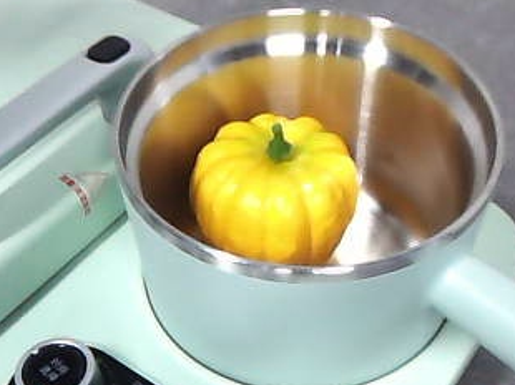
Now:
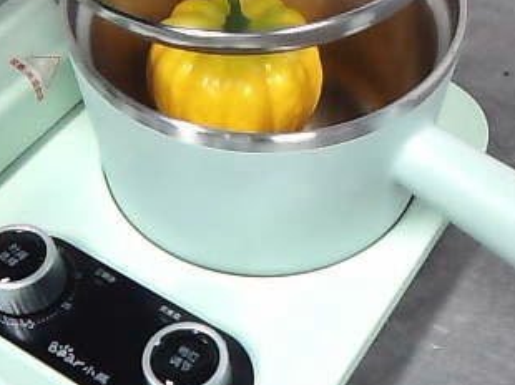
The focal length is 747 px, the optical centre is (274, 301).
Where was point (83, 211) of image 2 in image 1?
[124, 323]
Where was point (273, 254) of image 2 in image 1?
[308, 373]
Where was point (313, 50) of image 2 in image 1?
[352, 172]
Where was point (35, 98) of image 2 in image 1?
[83, 212]
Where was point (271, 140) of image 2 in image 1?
[311, 272]
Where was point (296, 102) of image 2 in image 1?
[334, 221]
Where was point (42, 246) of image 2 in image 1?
[82, 361]
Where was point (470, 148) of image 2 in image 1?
[508, 280]
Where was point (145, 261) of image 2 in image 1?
[181, 374]
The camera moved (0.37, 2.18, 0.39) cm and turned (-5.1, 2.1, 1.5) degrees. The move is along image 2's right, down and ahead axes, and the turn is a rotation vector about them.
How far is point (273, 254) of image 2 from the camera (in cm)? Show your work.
In image 1: (308, 373)
Lens distortion: small
Corrected for the turn = (308, 373) rotated by (5.1, -2.1, -1.5) degrees = (281, 306)
Disparity in y = 306 - 254 = 52 px
Pixels from centre = 306 - 301 = 5 px
Depth = (focal length · move down - pixels from centre · move ahead) / disparity = (747 · 2.18 - 5 · 0.39) / 52 = (1628.46 - 1.95) / 52 = 1626.51 / 52 = 31.3 cm
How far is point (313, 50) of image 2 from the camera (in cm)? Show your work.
In image 1: (352, 172)
Lens distortion: small
Corrected for the turn = (352, 172) rotated by (5.1, -2.1, -1.5) degrees = (321, 101)
Disparity in y = 101 - 50 = 51 px
Pixels from centre = 101 - 301 = -200 px
Depth = (focal length · move down - pixels from centre · move ahead) / disparity = (747 · 2.18 - (-200) · 0.39) / 51 = (1628.46 - (-78)) / 51 = 1706.46 / 51 = 33.5 cm
